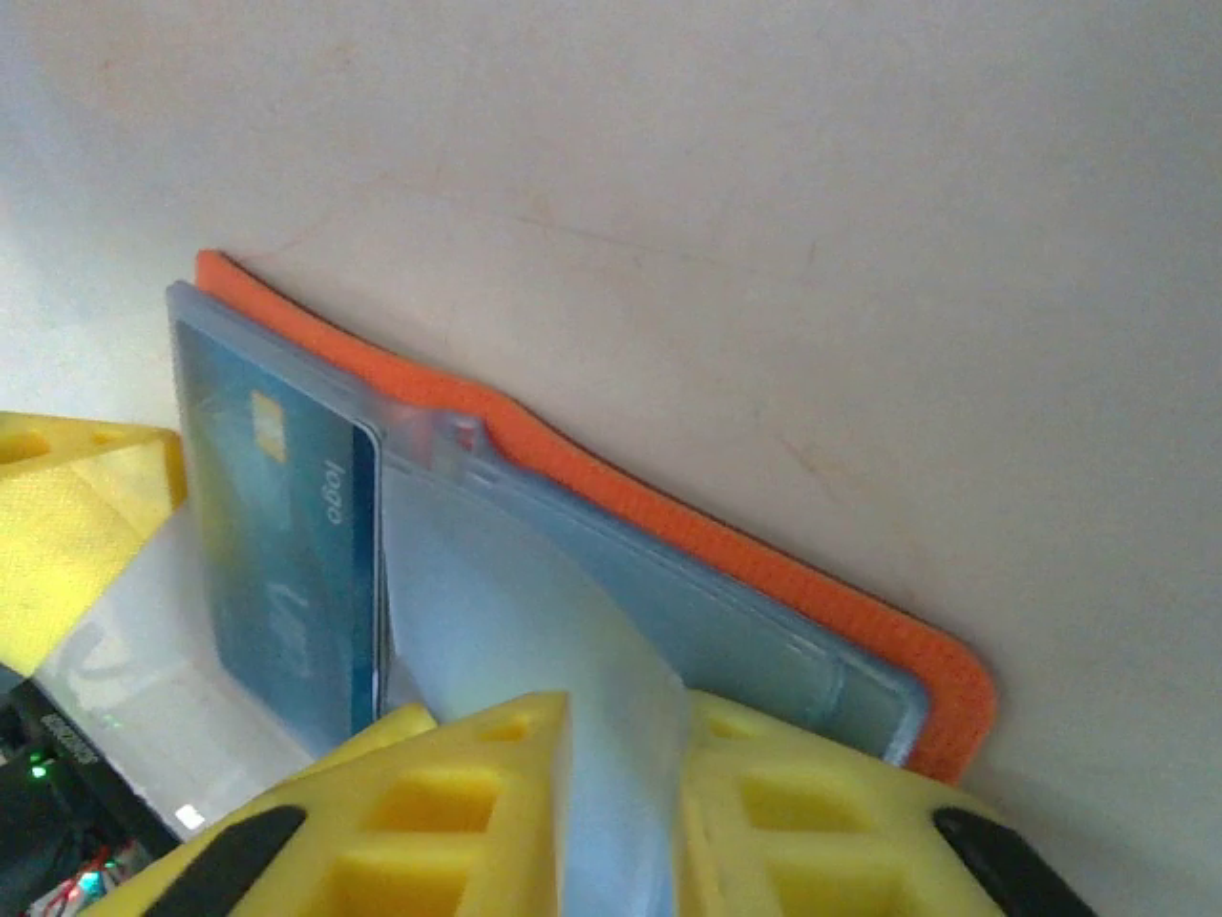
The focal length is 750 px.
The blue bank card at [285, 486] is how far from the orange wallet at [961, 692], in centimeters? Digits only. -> 10.5
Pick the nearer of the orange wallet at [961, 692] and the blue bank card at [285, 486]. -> orange wallet
